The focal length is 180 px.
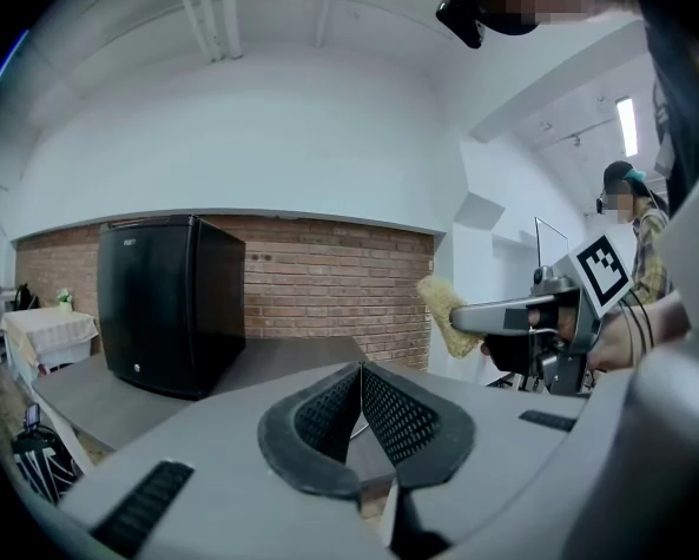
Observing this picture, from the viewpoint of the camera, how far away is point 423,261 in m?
1.160

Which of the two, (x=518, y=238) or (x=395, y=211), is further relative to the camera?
(x=518, y=238)

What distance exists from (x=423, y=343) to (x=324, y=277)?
82.7 centimetres

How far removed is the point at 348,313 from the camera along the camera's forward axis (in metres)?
1.035

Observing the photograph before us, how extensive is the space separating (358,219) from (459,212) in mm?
646

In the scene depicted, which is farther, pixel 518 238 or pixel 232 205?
pixel 518 238

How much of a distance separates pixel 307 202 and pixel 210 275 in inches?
22.77

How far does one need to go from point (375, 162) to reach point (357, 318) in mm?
951

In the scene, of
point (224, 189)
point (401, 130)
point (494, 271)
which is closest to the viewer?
point (224, 189)

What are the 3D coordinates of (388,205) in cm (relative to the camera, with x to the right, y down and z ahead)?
(22.0, -42.6, 95.0)

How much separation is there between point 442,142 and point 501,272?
114.2cm

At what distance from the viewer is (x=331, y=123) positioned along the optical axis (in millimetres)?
861

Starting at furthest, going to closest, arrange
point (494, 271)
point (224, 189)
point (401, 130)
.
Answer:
1. point (494, 271)
2. point (401, 130)
3. point (224, 189)

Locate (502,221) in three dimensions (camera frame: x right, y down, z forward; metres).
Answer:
(1.337, -0.510, 1.198)

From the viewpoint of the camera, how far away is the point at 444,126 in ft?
3.101

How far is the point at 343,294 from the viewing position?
1029mm

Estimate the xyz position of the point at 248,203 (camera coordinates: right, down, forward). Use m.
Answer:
(-0.504, -0.374, 0.773)

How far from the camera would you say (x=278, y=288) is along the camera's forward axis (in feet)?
3.099

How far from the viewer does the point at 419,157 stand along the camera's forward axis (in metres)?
1.008

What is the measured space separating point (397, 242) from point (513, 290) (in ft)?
3.925

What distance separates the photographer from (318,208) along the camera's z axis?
2.806 feet

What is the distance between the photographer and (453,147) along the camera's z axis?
901 millimetres

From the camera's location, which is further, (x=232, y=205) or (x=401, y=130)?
(x=401, y=130)
